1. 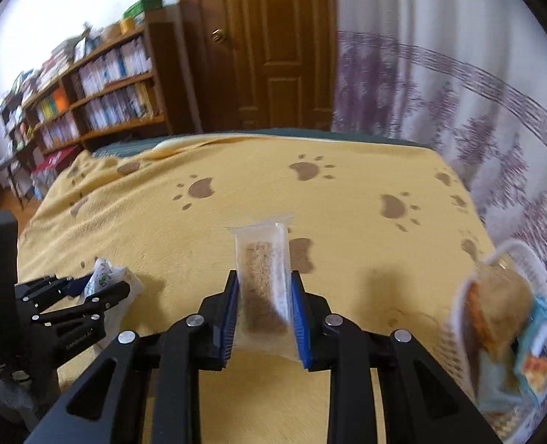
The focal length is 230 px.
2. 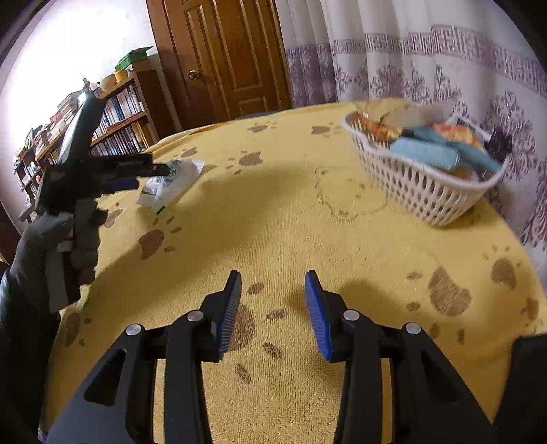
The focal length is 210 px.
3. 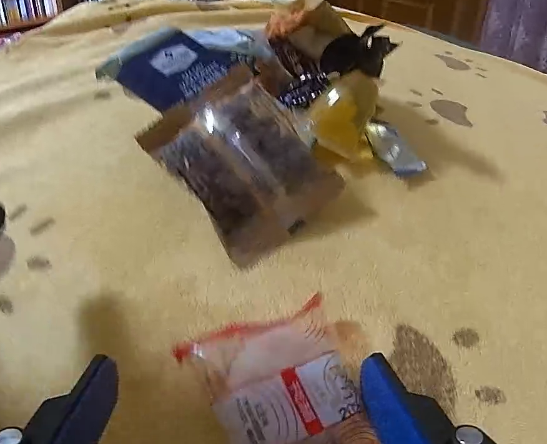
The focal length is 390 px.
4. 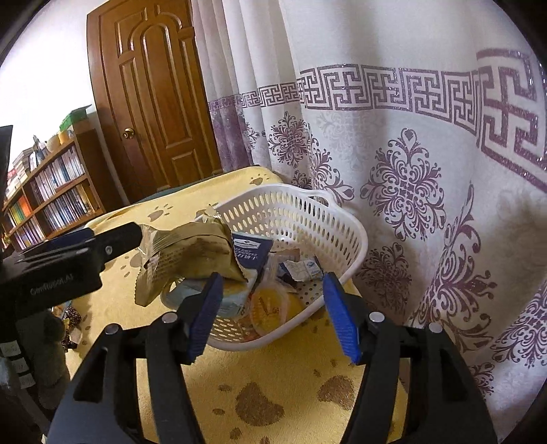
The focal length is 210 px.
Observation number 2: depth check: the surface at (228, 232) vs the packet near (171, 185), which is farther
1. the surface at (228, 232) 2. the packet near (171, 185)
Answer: 2. the packet near (171, 185)
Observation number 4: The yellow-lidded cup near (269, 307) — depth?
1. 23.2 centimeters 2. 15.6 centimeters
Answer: 2. 15.6 centimeters
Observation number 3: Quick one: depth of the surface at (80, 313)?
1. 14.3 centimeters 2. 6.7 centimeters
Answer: 1. 14.3 centimeters
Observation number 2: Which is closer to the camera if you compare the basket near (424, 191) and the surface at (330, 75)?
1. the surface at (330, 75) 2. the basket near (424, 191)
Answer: 2. the basket near (424, 191)
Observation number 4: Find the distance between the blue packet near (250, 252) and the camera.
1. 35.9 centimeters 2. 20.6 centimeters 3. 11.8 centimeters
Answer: 2. 20.6 centimeters
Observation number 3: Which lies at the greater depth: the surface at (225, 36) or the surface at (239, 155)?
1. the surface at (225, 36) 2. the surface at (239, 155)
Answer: 1. the surface at (225, 36)
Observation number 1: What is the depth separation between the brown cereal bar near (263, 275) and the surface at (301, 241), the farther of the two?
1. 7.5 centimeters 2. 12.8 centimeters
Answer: 2. 12.8 centimeters
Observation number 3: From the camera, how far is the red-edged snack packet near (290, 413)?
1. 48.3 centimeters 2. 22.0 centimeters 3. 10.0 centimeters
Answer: 3. 10.0 centimeters
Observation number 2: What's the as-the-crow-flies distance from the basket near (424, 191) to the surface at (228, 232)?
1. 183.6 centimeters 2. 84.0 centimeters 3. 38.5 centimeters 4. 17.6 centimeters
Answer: 4. 17.6 centimeters
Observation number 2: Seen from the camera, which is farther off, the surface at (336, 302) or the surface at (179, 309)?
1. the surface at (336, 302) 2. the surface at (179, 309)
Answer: 2. the surface at (179, 309)
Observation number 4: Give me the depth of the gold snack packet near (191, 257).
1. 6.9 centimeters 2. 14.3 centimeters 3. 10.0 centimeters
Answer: 2. 14.3 centimeters
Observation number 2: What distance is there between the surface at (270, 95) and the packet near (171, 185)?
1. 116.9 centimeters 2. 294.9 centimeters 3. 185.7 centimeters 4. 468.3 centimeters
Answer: 1. 116.9 centimeters
